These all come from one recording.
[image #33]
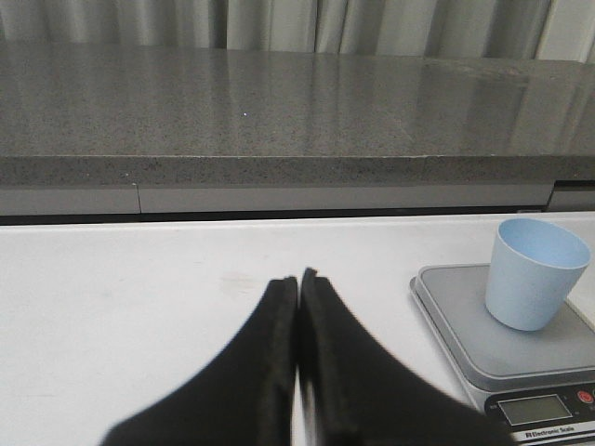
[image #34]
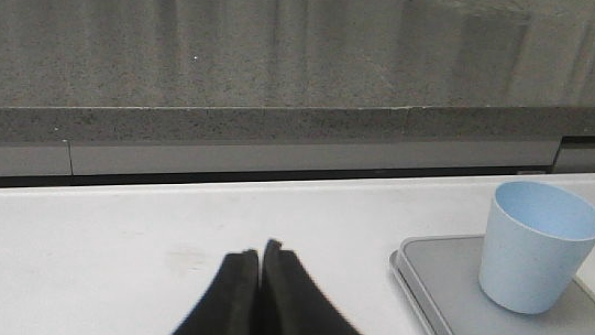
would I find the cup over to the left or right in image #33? right
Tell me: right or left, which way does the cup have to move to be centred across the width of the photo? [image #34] left
